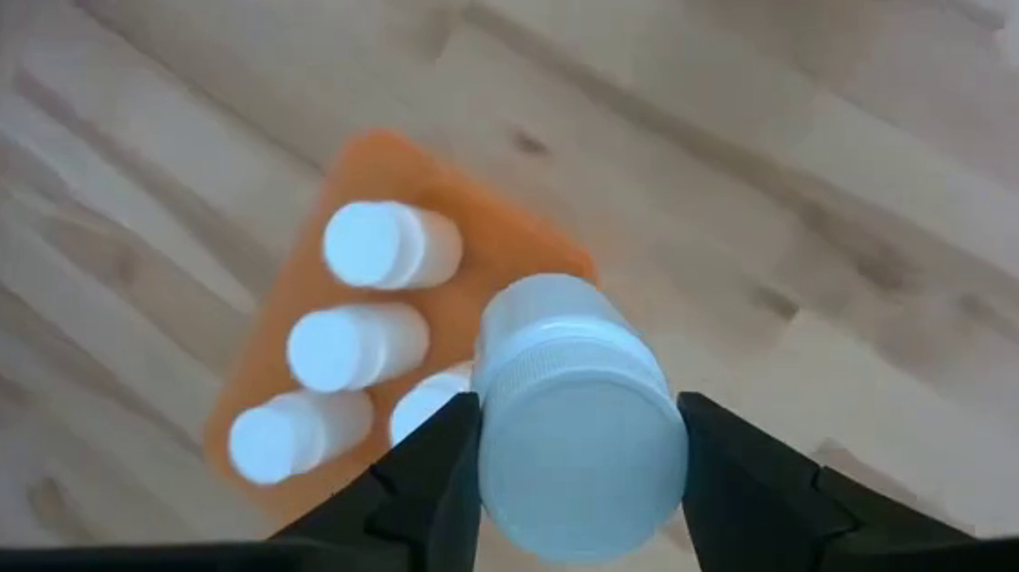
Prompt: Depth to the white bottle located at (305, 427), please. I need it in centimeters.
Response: 27.2

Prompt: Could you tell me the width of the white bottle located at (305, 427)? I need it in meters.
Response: 0.038

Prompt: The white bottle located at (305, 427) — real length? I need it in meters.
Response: 0.072

